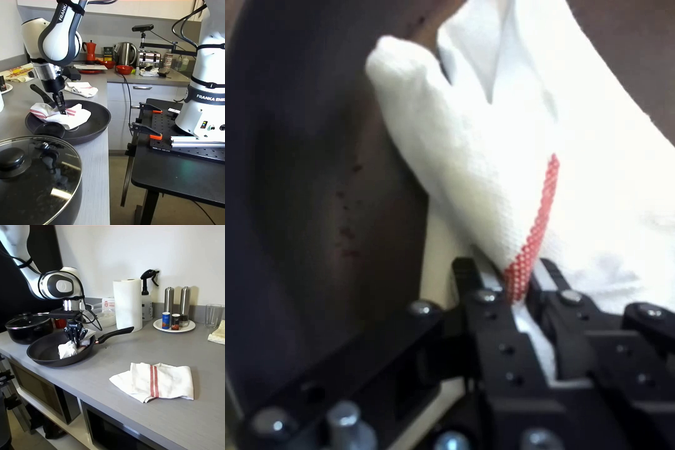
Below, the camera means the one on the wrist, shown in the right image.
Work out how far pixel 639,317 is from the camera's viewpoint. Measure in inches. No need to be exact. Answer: Somewhere near 5 inches.
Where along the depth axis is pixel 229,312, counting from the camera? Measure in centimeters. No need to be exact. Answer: That's 14 centimeters.
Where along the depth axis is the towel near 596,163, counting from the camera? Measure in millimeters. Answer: 167 millimeters, roughly.
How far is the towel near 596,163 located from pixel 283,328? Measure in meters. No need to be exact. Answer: Just about 0.13 meters.
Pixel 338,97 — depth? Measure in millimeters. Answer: Close to 174 millimeters.
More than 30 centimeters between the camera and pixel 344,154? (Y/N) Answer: N
